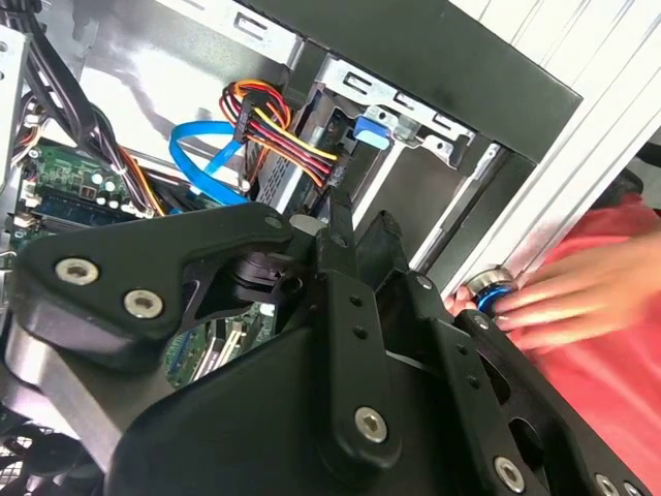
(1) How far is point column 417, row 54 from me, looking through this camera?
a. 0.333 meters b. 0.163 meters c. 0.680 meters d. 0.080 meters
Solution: b
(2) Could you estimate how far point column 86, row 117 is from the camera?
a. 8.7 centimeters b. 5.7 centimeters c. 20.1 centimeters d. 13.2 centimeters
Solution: c
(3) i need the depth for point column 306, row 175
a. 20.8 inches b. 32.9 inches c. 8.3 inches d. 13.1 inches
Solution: c
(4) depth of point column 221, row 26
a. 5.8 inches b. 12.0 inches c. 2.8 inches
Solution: a
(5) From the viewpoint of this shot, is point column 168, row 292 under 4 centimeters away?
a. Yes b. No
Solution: b
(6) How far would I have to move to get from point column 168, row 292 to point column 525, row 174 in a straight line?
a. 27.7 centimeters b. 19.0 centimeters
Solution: b
